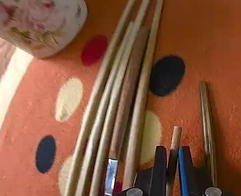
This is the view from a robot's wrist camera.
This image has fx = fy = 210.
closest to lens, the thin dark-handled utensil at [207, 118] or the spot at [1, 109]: the thin dark-handled utensil at [207, 118]
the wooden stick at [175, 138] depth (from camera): 12.7 cm
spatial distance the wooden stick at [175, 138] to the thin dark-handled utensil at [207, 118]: 2.7 cm
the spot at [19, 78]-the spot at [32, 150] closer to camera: the spot at [32, 150]
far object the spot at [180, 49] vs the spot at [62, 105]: the spot at [62, 105]
